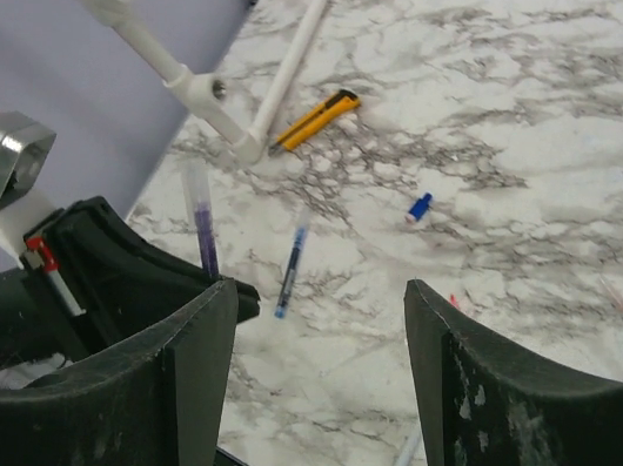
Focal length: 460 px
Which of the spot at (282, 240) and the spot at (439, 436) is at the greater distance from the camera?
spot at (282, 240)
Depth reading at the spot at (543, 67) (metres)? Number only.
0.536
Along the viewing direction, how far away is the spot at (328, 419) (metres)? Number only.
0.464
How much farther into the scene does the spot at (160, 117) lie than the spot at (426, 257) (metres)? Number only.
0.304
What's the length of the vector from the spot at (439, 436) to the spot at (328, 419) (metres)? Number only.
0.396
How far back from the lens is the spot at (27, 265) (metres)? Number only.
0.249
